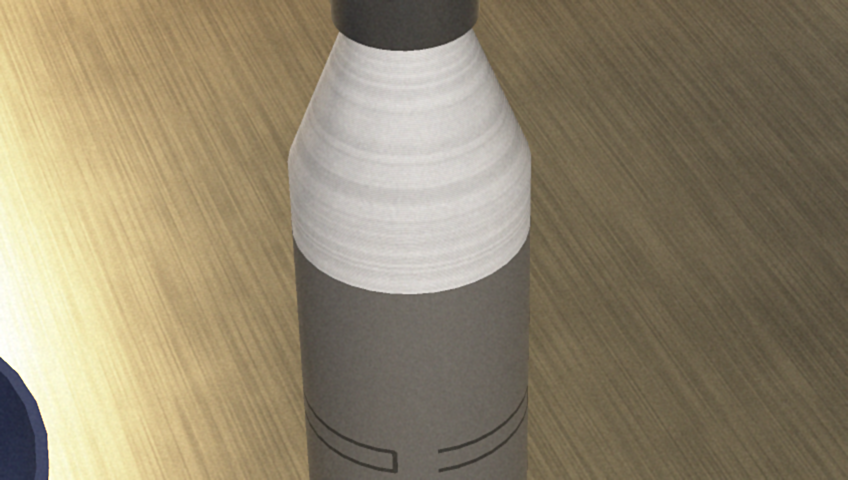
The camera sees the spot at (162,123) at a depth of 67.6 centimetres.
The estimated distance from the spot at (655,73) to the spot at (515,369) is 23.0 centimetres.
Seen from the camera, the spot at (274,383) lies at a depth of 58.0 centimetres.
